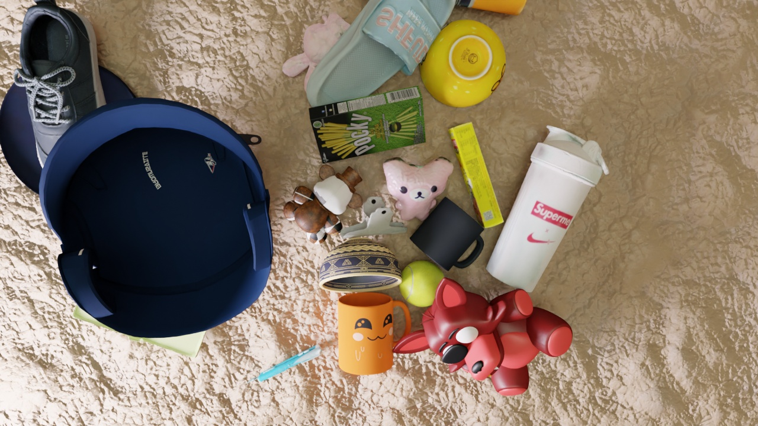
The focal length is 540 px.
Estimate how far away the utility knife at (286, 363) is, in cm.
80.0
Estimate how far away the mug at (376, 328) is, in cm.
77.6
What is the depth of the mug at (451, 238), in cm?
76.7
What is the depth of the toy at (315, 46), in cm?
73.7
